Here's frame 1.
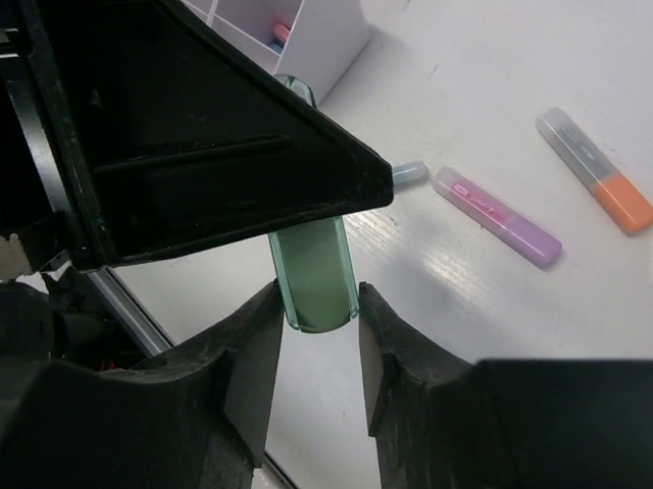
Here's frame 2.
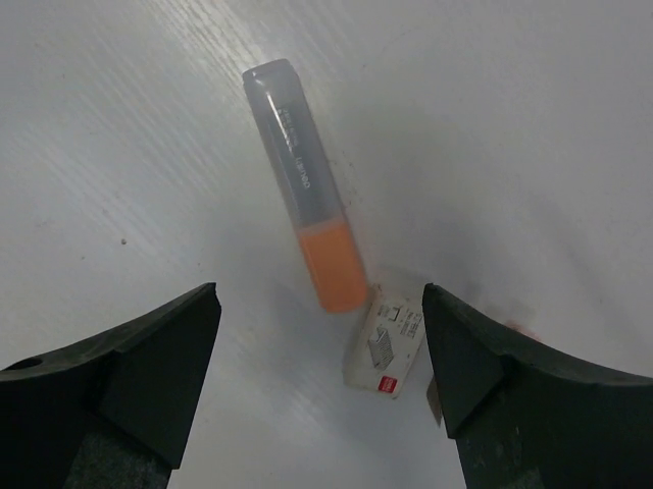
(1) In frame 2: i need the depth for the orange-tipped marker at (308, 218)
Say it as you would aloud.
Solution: Eighteen centimetres.
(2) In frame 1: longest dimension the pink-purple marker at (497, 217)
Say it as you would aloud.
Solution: Twelve centimetres.
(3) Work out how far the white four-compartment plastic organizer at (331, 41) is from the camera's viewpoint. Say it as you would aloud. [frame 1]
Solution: Thirty-seven centimetres.
